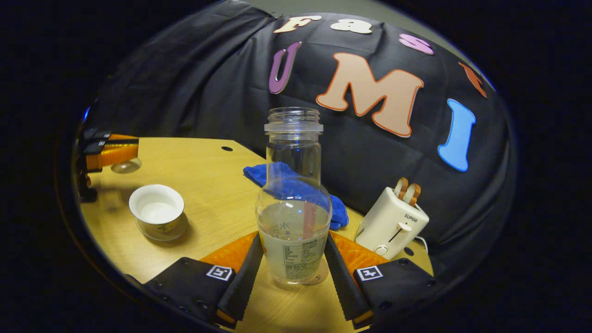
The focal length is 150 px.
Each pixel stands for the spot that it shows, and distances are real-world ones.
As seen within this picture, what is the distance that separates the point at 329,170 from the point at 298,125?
1.593ft

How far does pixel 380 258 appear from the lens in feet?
0.243

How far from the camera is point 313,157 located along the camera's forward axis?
0.292 ft

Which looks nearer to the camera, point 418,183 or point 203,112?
point 418,183

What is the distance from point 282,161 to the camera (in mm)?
87

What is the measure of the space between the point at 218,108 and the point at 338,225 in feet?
3.296

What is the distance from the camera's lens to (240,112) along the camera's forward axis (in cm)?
77.4

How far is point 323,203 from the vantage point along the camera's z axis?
0.094m

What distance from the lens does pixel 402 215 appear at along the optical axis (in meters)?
0.229

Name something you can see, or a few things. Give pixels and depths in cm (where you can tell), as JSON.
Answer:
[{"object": "water bottle", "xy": [294, 208]}, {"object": "teacup", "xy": [157, 211]}, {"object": "wood-grain table", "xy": [203, 185], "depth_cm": 33.9}]

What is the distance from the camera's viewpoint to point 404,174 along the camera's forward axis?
0.406 meters

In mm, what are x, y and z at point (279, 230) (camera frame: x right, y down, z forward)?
(-11, 42, 86)

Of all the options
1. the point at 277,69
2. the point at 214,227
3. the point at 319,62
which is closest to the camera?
the point at 214,227

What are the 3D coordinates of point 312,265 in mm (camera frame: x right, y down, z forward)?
(14, 93, 103)

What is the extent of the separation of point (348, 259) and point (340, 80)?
620 mm

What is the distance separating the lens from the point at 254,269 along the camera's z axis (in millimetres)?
82

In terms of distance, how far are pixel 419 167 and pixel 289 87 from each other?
0.652 metres

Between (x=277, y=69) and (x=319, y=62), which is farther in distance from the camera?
(x=277, y=69)
